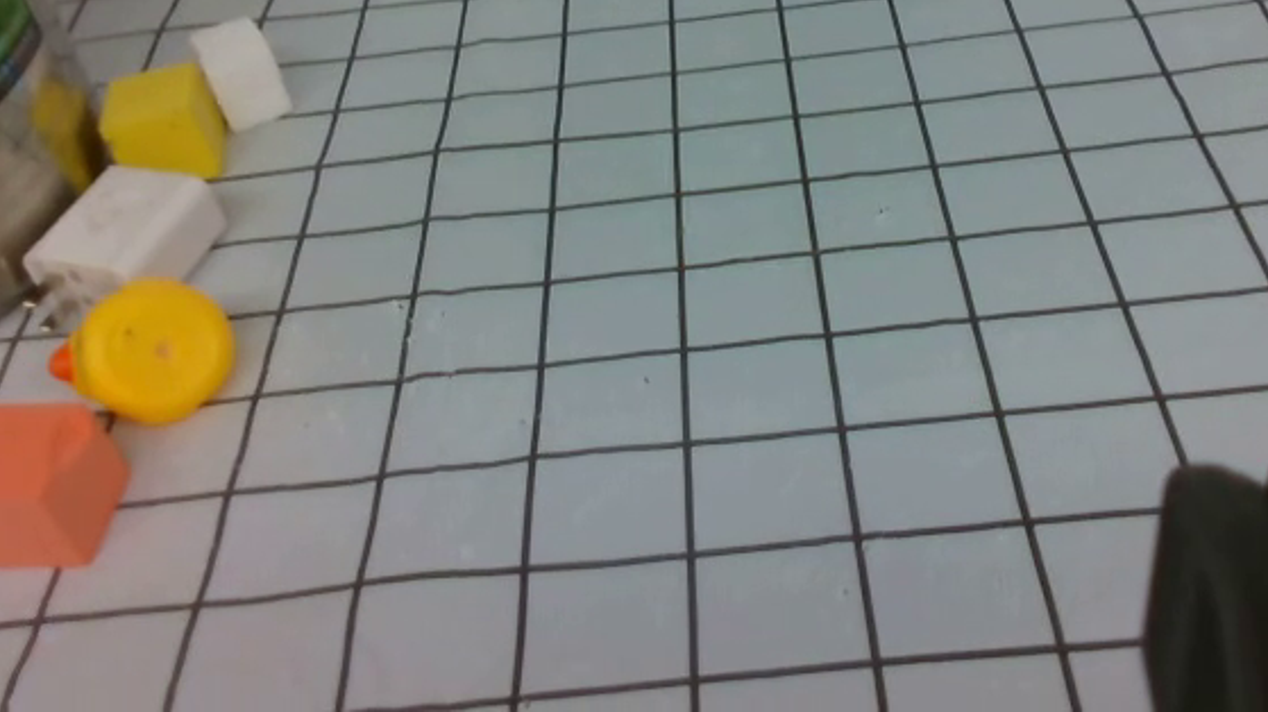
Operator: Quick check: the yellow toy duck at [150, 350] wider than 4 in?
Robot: Nope
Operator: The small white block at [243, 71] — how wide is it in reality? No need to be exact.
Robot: About 1 in
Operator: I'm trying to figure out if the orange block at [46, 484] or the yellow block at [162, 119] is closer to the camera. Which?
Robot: The orange block
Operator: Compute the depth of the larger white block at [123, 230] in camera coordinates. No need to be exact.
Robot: About 20 in
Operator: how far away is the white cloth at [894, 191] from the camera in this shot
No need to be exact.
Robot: About 20 in
